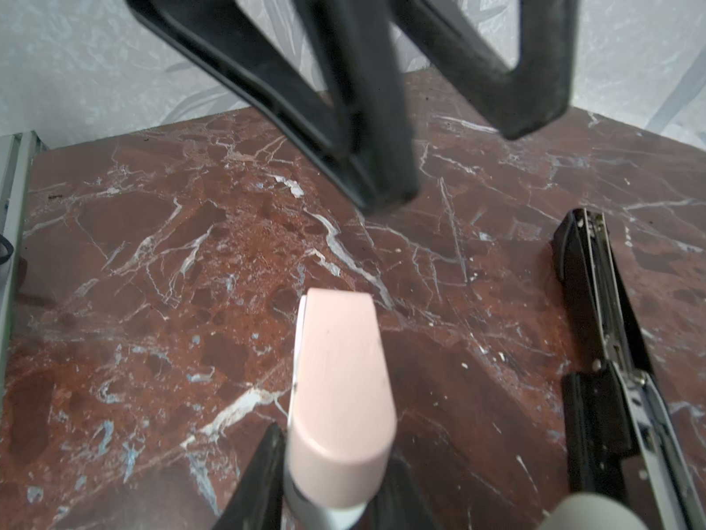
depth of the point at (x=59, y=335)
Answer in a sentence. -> The z-distance from the camera to the point at (x=59, y=335) is 17.6 cm.
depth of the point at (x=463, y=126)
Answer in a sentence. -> The z-distance from the camera to the point at (x=463, y=126) is 42.9 cm.
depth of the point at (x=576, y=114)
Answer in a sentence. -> The z-distance from the camera to the point at (x=576, y=114) is 47.7 cm.
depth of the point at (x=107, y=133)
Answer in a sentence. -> The z-distance from the camera to the point at (x=107, y=133) is 40.4 cm.
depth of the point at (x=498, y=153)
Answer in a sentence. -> The z-distance from the camera to the point at (x=498, y=153) is 38.1 cm.
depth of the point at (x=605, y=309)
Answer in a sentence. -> The z-distance from the camera to the point at (x=605, y=309) is 19.6 cm.
